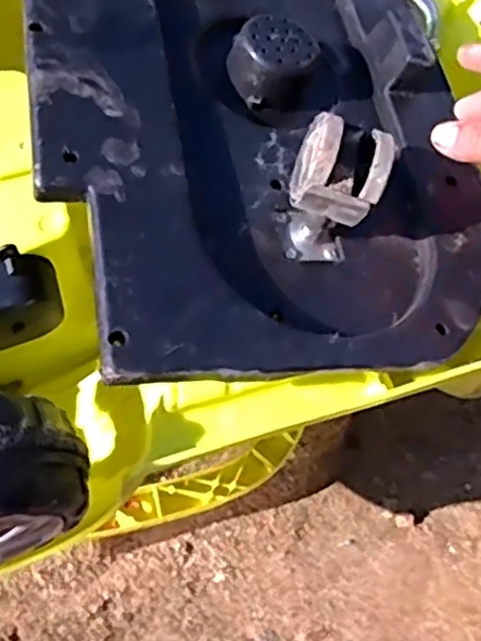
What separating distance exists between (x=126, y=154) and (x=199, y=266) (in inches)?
2.98

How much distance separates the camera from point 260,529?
0.777 metres

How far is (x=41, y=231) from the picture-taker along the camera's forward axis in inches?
16.92

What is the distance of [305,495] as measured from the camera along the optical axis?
2.609 ft

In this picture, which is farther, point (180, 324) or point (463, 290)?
point (463, 290)

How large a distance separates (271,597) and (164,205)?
0.516 meters

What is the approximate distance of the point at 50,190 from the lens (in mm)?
361

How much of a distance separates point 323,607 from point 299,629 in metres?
0.032

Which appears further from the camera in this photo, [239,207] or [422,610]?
[422,610]

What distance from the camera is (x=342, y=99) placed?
480 millimetres

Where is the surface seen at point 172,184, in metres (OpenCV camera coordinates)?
(-0.037, -0.073, 0.380)

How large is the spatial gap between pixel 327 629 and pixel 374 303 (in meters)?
0.465

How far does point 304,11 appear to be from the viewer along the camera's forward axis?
0.505 meters

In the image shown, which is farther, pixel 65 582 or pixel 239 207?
pixel 65 582

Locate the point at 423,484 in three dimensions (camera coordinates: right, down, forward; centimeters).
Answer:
(19.9, 17.6, 81.4)

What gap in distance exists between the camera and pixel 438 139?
39.4 cm

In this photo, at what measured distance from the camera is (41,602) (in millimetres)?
727

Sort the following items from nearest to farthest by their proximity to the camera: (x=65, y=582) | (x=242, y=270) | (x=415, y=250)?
(x=242, y=270)
(x=415, y=250)
(x=65, y=582)

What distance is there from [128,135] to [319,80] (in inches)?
6.21

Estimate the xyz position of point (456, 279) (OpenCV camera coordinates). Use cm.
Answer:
(12.1, -2.4, 41.2)

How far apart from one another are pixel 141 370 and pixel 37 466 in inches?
2.70

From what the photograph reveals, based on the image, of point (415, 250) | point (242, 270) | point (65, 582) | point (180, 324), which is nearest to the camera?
point (180, 324)

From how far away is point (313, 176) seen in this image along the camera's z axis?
0.369 metres
